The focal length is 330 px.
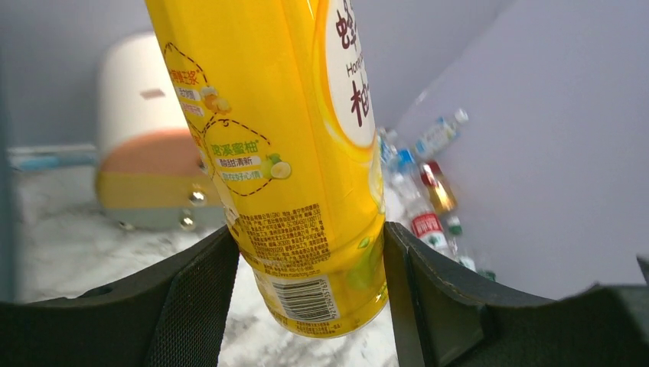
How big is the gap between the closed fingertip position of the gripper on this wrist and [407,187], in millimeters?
783

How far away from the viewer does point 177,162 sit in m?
0.38

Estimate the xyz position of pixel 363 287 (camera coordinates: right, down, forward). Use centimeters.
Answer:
(1.4, 3.9, 13.1)

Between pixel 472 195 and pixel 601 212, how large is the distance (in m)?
0.27

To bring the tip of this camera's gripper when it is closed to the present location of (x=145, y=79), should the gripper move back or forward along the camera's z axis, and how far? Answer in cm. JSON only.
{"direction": "forward", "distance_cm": 23.3}

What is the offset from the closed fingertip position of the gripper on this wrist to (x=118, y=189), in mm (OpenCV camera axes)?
(-243, -16, 245)

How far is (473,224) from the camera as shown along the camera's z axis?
0.86 metres

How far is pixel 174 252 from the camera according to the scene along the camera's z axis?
527 mm

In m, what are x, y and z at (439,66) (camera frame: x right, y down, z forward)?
(0.283, -0.305, 0.833)

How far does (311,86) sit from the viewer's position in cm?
8.8

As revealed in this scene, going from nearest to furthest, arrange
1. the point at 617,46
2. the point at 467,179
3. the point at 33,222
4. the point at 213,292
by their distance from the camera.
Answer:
the point at 213,292
the point at 33,222
the point at 617,46
the point at 467,179

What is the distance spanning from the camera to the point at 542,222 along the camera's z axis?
73.1 centimetres

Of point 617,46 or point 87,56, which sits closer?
point 87,56

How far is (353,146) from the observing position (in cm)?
10.3

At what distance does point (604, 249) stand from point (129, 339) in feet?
2.74

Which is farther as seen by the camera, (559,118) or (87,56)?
(559,118)

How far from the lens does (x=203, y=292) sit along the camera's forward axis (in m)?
0.10

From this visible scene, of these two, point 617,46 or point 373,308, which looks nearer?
point 373,308

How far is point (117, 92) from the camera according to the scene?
384mm

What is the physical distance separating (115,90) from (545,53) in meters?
0.78

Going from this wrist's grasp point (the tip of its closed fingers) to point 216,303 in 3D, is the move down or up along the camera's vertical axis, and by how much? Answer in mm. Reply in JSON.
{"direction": "down", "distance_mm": 21}

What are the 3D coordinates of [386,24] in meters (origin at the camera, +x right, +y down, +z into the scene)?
(0.108, -0.299, 0.603)

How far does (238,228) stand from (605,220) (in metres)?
0.78

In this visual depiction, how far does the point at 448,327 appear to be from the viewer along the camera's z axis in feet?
0.23

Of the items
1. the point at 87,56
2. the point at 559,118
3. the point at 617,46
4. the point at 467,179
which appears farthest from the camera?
the point at 467,179

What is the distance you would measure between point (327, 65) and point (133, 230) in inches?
20.96

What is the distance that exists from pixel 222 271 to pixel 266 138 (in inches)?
2.15
